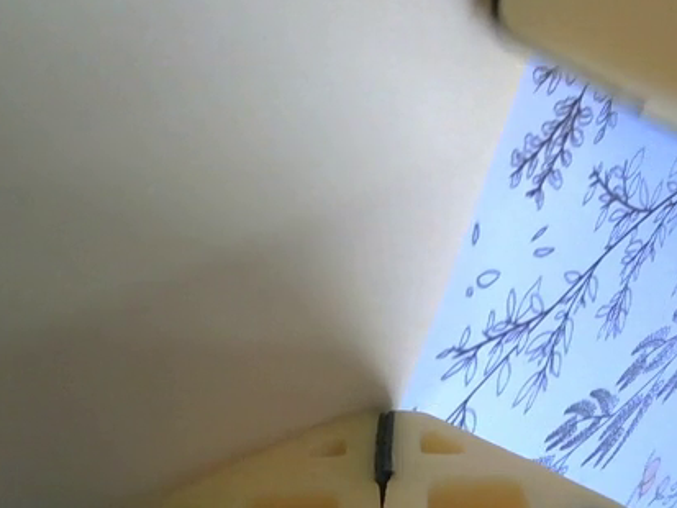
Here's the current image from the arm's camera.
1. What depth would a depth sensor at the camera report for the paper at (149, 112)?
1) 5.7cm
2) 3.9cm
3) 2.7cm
1) 5.7cm
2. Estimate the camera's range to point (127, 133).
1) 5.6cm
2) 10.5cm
1) 5.6cm
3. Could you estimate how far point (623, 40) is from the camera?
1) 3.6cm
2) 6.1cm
2) 6.1cm
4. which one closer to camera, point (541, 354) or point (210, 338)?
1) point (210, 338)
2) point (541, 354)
1) point (210, 338)
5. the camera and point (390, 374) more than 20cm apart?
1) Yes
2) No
2) No
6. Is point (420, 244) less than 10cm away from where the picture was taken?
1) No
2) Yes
2) Yes
